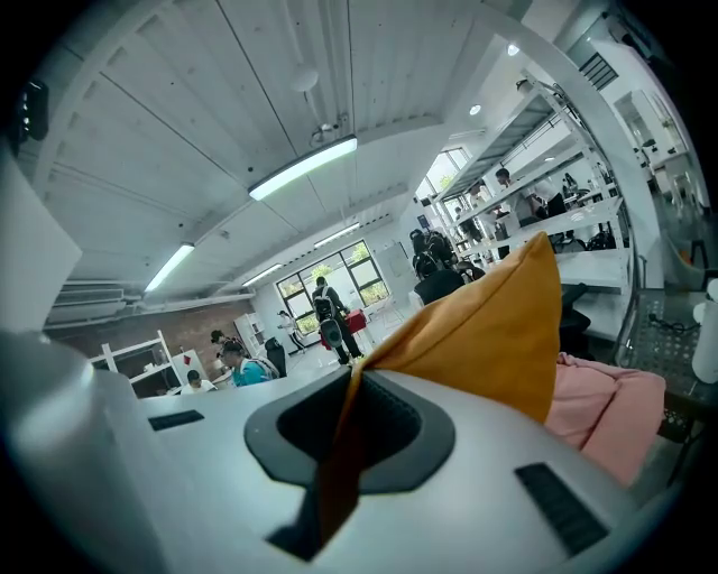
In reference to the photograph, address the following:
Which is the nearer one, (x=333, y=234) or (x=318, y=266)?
(x=333, y=234)

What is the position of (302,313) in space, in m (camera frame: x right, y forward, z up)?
(-1.775, 5.139, -0.948)

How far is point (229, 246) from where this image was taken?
8.626 ft

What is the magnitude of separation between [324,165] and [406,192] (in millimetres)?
2396

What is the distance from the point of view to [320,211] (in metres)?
3.173

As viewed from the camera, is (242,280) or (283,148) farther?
(242,280)

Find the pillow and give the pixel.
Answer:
(494, 336)

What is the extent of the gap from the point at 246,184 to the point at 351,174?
1586 millimetres

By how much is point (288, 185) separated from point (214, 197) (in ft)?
3.185

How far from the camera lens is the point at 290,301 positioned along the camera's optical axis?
201.83 inches

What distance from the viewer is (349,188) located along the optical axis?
2873 mm

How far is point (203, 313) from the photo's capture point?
3542 millimetres

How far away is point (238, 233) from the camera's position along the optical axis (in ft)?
8.092

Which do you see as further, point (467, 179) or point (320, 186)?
point (320, 186)

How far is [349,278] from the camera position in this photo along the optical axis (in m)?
5.215

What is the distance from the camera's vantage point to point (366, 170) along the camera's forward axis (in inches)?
99.24

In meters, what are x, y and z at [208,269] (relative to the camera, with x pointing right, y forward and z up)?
(-3.191, 2.890, 0.290)

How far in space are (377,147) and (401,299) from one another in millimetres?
4163
